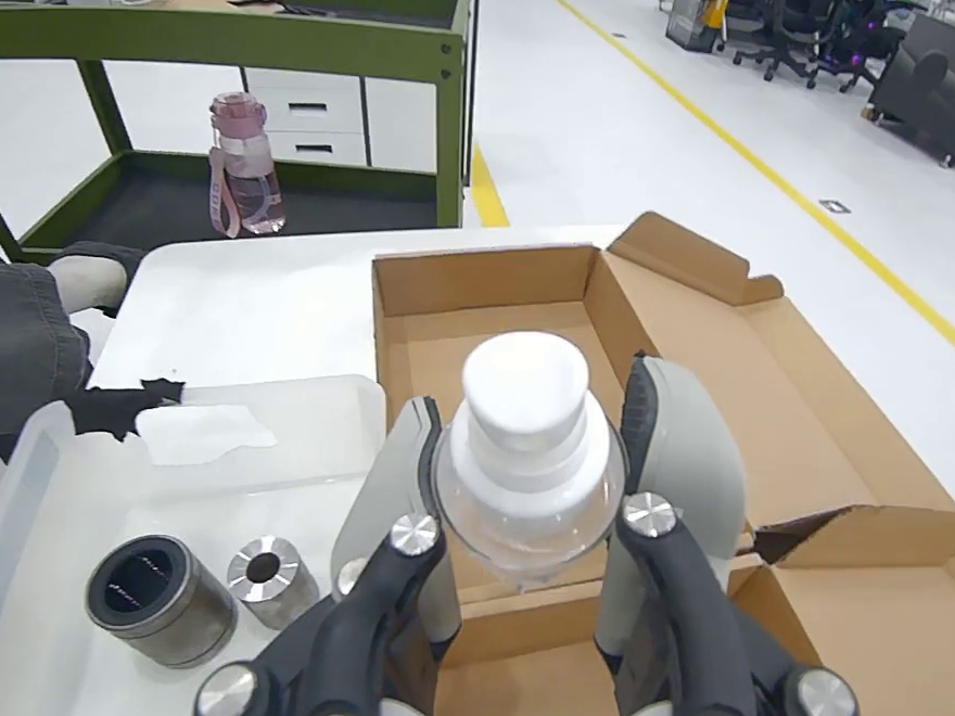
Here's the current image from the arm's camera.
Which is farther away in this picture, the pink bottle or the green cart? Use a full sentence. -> Depth comparison of the pink bottle and the green cart: the farther is the pink bottle.
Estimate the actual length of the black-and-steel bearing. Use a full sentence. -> At its longest, the black-and-steel bearing measures roughly 8.0 centimetres.
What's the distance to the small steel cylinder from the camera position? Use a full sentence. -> The small steel cylinder lies at roughly 28.3 centimetres from the camera.
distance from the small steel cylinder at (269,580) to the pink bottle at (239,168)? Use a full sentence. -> As the crow flies, the small steel cylinder to the pink bottle is 80.9 centimetres.
